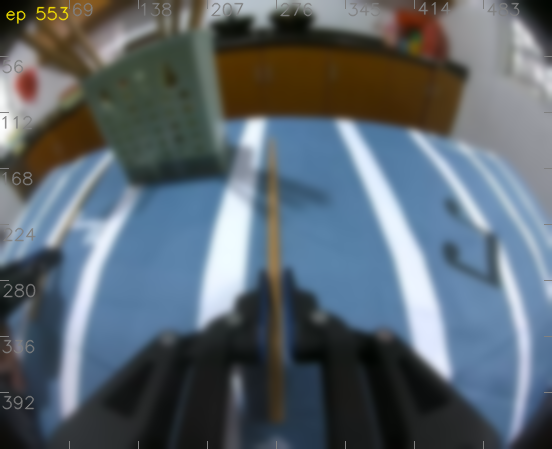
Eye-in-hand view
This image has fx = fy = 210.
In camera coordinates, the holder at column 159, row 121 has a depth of 15.5 cm.
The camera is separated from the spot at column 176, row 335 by 6.2 cm.
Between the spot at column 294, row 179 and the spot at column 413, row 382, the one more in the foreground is the spot at column 413, row 382.
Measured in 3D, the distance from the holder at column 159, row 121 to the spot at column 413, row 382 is 23.6 cm.
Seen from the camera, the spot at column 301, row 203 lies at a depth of 17.6 cm.
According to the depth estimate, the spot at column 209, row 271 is 13.8 cm from the camera.
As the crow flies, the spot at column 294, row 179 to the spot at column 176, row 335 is 16.6 cm.
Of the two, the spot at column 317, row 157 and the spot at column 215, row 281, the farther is the spot at column 317, row 157.
